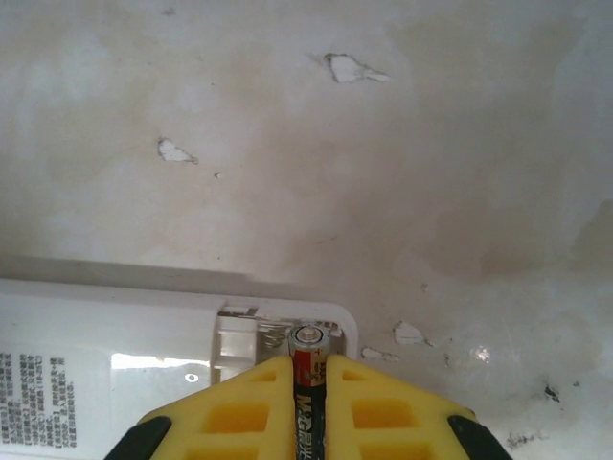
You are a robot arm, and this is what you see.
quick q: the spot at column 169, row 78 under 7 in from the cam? Yep
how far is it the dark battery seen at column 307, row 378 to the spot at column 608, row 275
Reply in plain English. Around 3.2 in, point to point.
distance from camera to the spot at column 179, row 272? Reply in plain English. Its depth is about 4.3 in.
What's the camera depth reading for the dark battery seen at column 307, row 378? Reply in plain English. I'd estimate 3.5 in.
